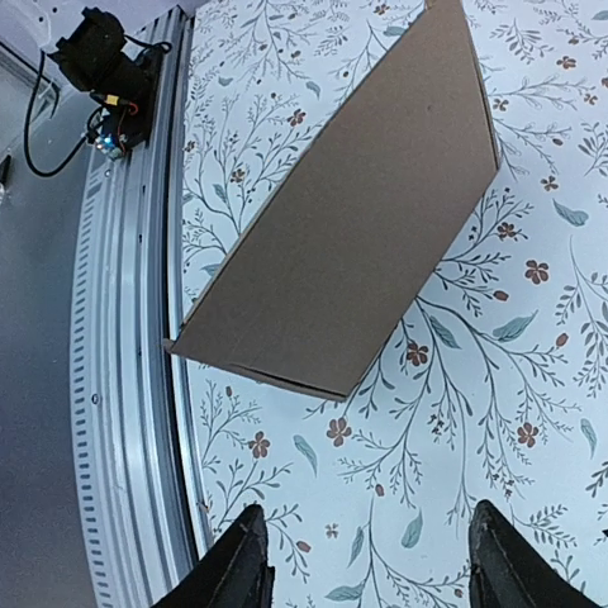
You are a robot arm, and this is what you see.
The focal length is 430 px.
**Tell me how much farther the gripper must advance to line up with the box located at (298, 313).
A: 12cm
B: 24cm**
A

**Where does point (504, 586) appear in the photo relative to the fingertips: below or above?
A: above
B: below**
B

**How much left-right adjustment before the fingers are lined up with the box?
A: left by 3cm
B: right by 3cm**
A

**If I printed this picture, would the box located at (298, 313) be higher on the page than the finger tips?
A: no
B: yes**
B

